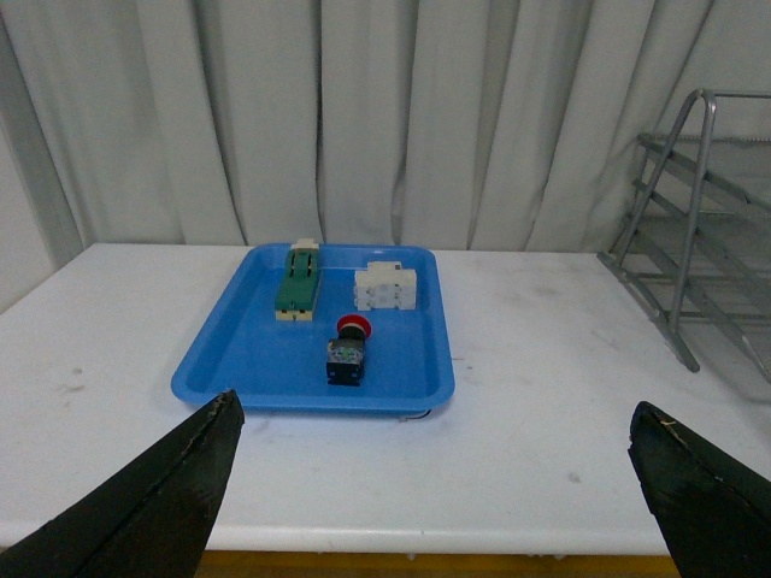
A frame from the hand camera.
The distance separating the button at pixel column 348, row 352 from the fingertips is 15 in.
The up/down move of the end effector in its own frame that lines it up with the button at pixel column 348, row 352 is 9 in down.
